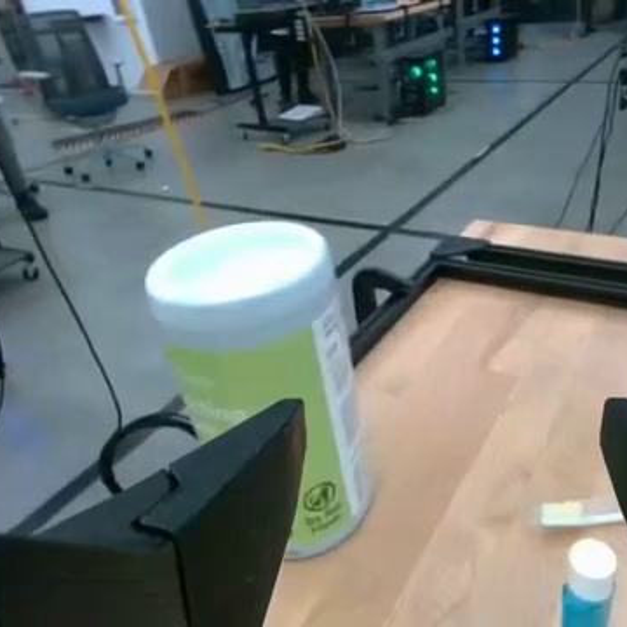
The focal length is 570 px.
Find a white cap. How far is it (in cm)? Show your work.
Pixel: (591, 582)
Edge pixels: (570, 570), (615, 570)
Size in the image = 615 - 570 = 45 px
Physical size: about 2.2 cm
Distance from the camera = focal length * physical size / size in the image = 570 * 2.2 / 45 = 27.9 cm
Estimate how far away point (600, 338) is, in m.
0.58
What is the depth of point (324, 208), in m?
3.23
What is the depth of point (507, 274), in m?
0.67
